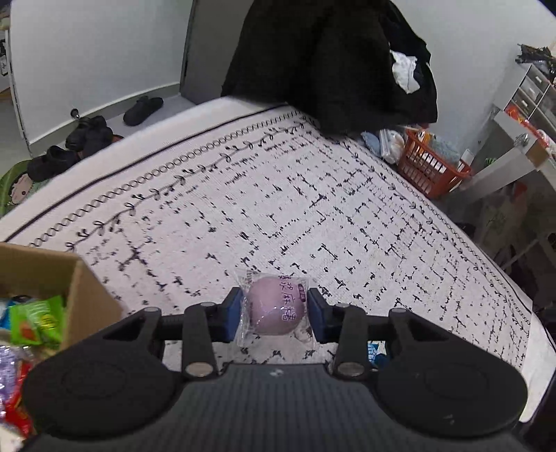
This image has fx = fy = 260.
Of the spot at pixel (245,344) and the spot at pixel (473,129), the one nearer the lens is the spot at pixel (245,344).
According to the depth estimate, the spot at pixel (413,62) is 42.4 centimetres from the camera.
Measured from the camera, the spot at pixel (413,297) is 27.1 centimetres away.
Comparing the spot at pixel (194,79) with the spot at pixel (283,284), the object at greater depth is the spot at pixel (194,79).
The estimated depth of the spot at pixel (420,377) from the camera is 5.1 centimetres.
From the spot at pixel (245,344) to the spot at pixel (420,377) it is 17.5 centimetres.
